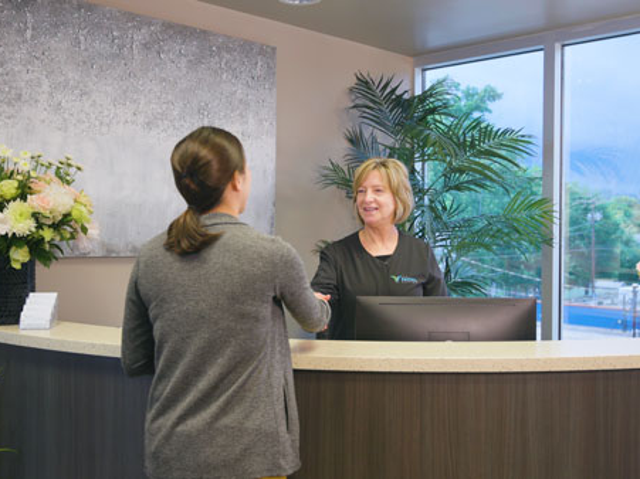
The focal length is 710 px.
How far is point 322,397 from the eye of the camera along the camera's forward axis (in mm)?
1769

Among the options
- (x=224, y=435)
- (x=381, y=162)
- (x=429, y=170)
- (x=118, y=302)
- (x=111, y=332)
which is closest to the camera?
(x=224, y=435)

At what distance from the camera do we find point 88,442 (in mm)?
2049

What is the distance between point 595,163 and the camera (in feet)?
14.3

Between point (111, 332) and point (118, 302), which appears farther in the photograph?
point (118, 302)

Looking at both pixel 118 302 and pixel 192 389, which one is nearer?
pixel 192 389

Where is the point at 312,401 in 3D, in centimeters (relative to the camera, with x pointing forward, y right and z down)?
(177, -2, 41)

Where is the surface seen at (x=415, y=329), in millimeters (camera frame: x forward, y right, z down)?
(2035, 271, 257)

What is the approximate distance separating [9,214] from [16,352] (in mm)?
467

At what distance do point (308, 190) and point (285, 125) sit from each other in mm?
440

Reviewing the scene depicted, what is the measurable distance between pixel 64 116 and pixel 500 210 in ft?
9.14

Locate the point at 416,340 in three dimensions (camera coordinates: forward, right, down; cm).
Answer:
(204, 28, 29)

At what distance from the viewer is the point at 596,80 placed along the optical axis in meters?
4.36

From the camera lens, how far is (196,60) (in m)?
3.68

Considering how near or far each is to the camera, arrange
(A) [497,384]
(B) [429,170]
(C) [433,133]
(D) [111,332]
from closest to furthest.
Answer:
(A) [497,384]
(D) [111,332]
(C) [433,133]
(B) [429,170]

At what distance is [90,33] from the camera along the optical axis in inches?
128

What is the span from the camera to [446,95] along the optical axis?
4.82m

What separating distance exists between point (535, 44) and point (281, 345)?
365 centimetres

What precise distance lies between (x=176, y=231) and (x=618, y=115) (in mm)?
3568

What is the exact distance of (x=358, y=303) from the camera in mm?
2064

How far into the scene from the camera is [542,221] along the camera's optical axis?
169 inches

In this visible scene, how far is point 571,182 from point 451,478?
10.3 ft
